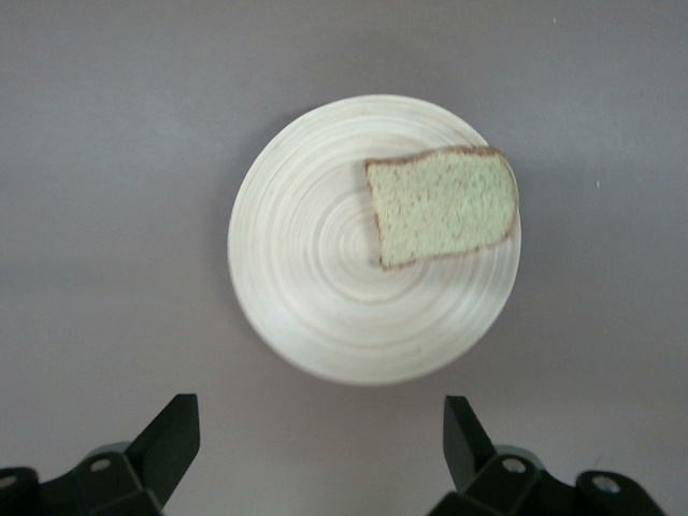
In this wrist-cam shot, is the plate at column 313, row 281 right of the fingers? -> No
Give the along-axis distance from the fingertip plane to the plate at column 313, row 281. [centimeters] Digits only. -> 29.5
